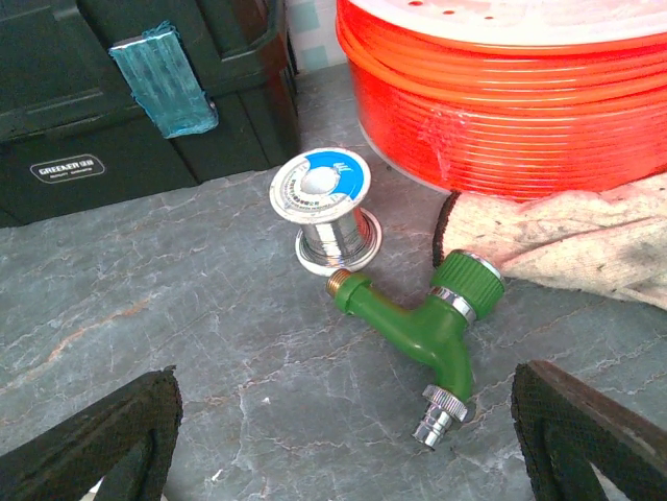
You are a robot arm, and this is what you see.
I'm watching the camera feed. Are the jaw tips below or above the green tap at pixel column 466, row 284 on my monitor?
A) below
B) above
A
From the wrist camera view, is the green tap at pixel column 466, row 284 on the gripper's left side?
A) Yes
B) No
B
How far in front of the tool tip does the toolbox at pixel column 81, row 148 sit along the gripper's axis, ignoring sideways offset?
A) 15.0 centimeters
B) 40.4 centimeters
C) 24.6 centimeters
C
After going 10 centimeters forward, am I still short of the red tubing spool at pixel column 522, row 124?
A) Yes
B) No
A
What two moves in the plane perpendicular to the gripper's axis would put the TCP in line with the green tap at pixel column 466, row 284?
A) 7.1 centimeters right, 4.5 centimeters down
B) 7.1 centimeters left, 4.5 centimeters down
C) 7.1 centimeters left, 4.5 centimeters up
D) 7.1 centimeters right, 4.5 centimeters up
A
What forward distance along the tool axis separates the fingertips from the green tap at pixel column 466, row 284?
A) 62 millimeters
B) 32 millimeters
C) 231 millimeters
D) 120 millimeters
D
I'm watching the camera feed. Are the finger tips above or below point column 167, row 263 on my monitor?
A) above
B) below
B
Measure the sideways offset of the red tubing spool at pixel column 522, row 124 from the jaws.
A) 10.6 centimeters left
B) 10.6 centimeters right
B
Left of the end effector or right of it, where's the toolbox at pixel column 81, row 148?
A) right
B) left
B
